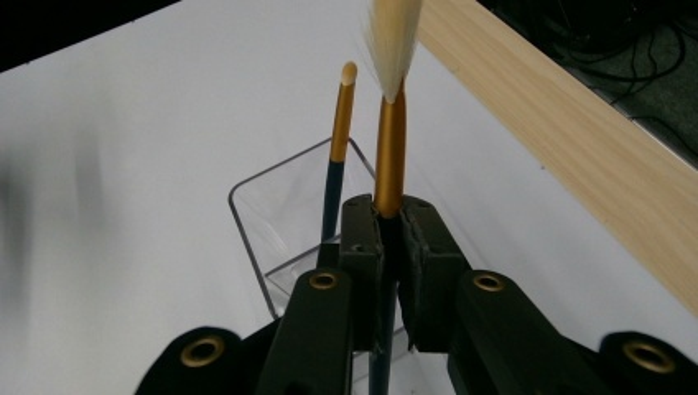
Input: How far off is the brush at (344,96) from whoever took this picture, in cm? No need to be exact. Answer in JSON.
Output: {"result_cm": 15}
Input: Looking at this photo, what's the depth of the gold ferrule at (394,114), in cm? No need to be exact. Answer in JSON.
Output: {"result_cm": 9}
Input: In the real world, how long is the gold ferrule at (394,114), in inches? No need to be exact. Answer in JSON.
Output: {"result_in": 1}
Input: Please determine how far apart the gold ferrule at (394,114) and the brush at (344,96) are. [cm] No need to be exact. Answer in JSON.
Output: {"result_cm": 6}
